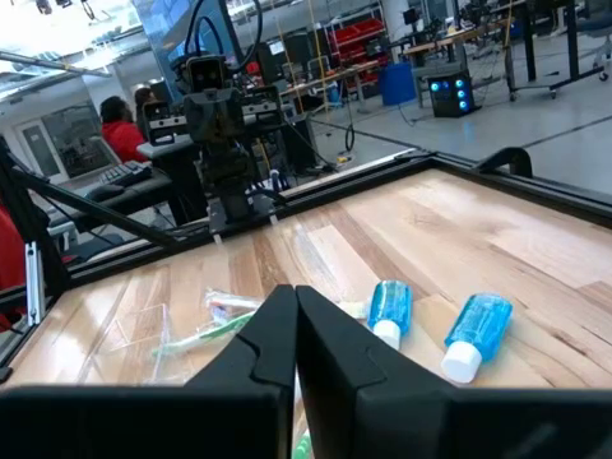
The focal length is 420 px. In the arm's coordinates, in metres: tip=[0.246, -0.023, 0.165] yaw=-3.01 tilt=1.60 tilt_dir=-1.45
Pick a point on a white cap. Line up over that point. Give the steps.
White cap: at (463, 356)
Spot straight below the gripper: below the picture
Offset right in the picture ≈ 0.095 m
Offset up in the picture ≈ 0.157 m
Picture right, in the arm's axes = (cos(yaw), sin(yaw)) = (cos(-3.01), sin(-3.01)) = (-0.991, -0.131)
Picture up, in the arm's axes = (-sin(yaw), cos(yaw)) = (0.131, -0.991)
Move = offset right * picture right + offset up * picture up = 0.095 * (-0.991, -0.131) + 0.157 * (0.131, -0.991) = (-0.074, -0.168) m
Target = tip + move = (0.246, -0.023) + (-0.074, -0.168) = (0.172, -0.191) m
Length of the move = sqrt((-0.074)^2 + (-0.168)^2) = 0.184 m
Already lined up (within 0.02 m)? 0.184 >= 0.02, so no
